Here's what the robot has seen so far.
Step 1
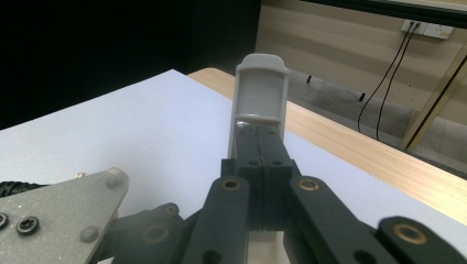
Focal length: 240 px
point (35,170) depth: 27.3cm
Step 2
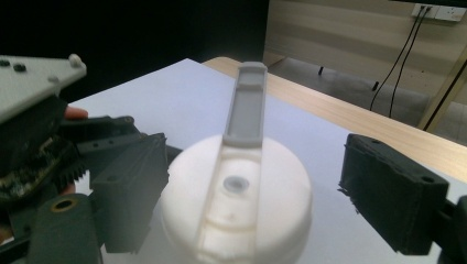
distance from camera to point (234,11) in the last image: 104.4cm
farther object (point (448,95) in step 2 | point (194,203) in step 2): Point (448,95) in step 2
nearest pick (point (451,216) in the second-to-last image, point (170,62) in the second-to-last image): Point (451,216) in the second-to-last image
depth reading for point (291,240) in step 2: 10.3cm
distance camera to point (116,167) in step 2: 7.0cm
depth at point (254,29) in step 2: 121.3cm
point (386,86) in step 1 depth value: 119.7cm
